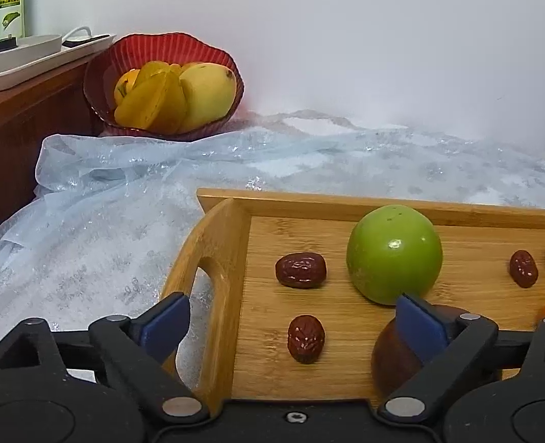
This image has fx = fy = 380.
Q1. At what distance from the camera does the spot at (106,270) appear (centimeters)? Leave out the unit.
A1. 25.7

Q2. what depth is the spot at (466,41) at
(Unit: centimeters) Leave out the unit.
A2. 54.3

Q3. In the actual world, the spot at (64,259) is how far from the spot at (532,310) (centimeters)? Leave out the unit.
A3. 35.1

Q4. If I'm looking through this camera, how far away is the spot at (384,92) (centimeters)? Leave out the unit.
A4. 61.1

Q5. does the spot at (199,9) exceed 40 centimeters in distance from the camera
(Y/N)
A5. Y.

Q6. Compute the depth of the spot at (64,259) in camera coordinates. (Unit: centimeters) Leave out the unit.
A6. 26.7

